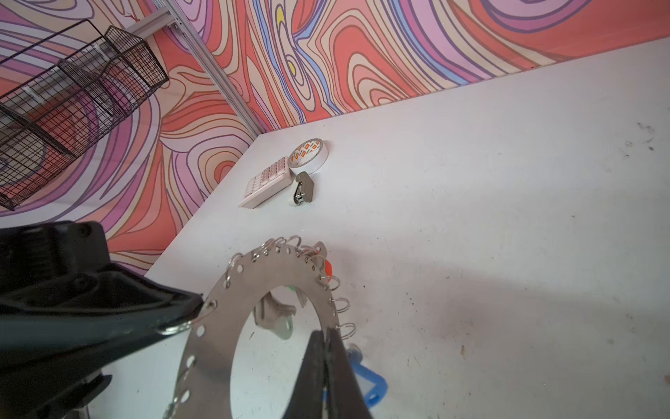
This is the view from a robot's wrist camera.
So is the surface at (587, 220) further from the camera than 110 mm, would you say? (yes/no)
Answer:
Yes.
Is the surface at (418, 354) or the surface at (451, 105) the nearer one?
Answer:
surface at (418, 354)
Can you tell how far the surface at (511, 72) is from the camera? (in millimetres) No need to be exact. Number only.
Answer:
406
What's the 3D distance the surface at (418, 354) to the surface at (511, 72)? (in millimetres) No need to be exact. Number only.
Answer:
465
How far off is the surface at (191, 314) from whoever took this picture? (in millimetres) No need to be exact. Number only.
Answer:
107
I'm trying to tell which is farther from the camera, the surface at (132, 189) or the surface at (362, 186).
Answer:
surface at (132, 189)
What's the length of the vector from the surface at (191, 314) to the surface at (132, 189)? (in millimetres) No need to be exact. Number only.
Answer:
665
